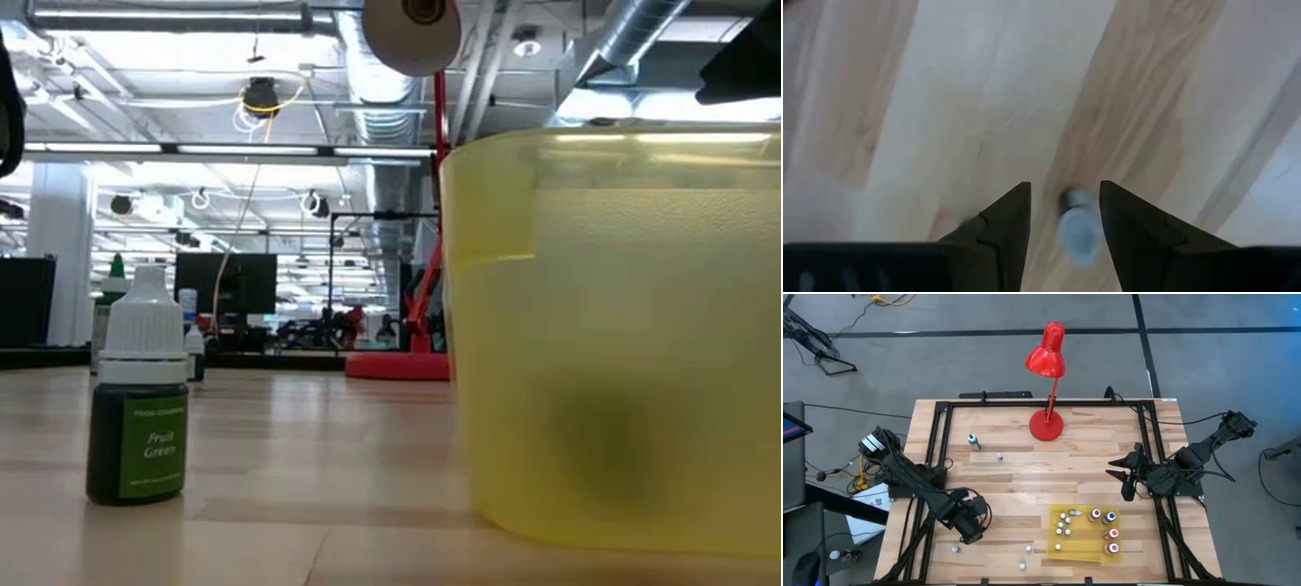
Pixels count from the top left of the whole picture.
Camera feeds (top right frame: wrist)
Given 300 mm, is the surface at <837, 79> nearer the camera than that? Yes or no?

Yes

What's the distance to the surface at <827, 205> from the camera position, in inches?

6 in

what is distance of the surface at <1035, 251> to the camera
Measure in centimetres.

15 cm

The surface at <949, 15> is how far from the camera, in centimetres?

13 cm

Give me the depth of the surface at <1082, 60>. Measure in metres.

0.13 m

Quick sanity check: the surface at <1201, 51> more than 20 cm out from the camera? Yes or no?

No

